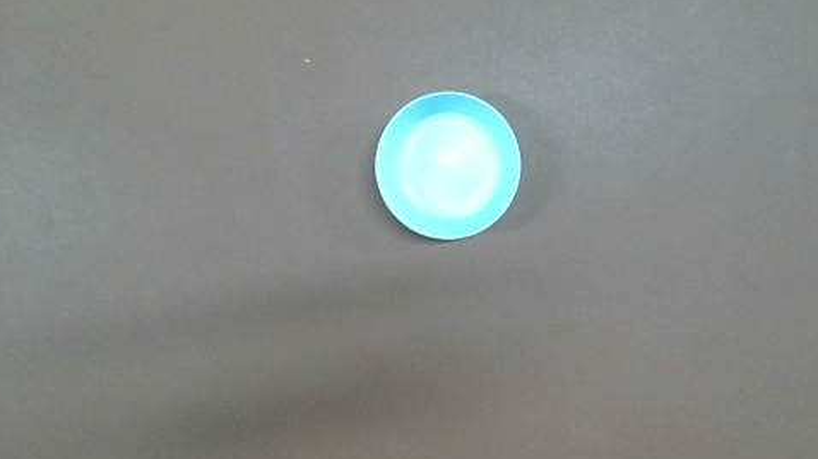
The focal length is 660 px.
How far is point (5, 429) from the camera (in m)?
0.64
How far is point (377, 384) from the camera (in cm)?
62.7
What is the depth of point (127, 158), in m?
0.60
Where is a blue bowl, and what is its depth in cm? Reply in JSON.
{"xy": [447, 166], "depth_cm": 58.0}
